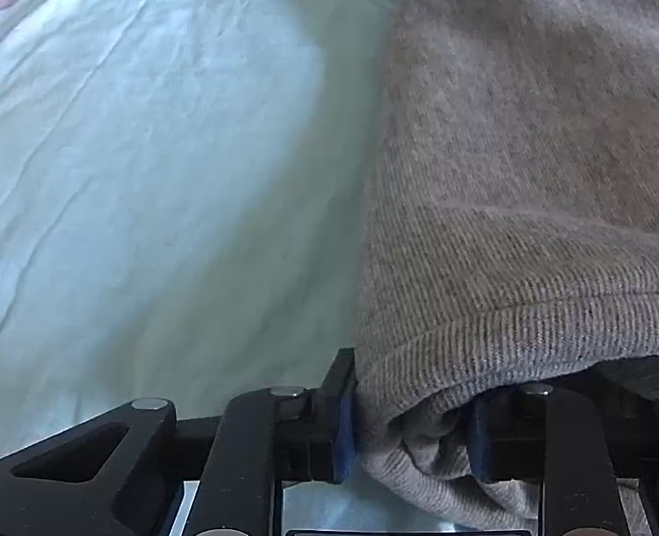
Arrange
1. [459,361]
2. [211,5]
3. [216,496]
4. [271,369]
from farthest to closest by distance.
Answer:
[211,5]
[271,369]
[459,361]
[216,496]

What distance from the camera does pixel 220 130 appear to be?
0.755ft

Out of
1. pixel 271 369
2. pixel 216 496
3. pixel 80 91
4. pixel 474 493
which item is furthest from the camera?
pixel 80 91

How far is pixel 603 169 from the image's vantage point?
14.6cm

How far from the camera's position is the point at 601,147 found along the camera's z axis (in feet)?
0.494

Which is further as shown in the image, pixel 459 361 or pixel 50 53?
pixel 50 53

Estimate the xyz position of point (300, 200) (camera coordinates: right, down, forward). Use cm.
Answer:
(-1.0, -2.3, 21.2)

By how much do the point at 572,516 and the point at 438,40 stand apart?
160mm

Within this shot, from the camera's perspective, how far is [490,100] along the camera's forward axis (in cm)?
16.8

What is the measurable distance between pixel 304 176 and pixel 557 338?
0.132 meters

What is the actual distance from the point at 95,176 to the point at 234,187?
53mm

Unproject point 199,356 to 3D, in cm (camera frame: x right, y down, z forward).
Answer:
(-3.8, 2.6, 17.8)

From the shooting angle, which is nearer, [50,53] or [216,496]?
[216,496]

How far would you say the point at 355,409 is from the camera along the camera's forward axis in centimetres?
11.7

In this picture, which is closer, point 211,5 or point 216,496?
point 216,496

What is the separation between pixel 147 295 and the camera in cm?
19.0

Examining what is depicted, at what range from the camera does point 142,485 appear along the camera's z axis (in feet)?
0.268

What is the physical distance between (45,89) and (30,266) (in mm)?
95

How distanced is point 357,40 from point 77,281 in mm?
156

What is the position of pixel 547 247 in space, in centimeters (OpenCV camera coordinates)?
(4.1, -0.4, 11.5)

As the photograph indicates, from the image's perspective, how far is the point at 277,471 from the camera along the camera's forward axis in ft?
0.279

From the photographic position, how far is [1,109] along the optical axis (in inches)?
9.50

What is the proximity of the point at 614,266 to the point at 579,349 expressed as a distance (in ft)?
0.059
